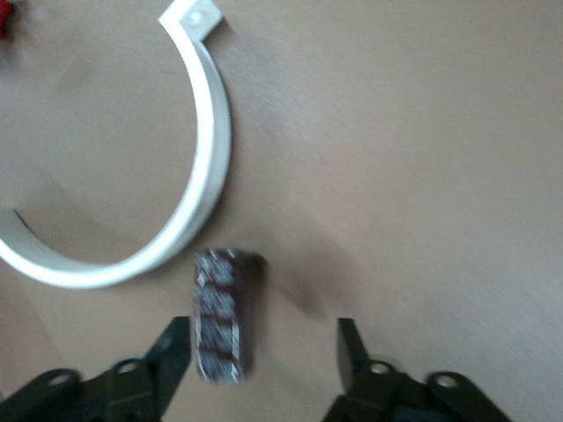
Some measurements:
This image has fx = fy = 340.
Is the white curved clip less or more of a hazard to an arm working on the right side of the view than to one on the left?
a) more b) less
b
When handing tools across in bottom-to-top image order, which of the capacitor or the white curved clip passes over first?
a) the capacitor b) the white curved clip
a
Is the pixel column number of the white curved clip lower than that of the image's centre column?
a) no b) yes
b
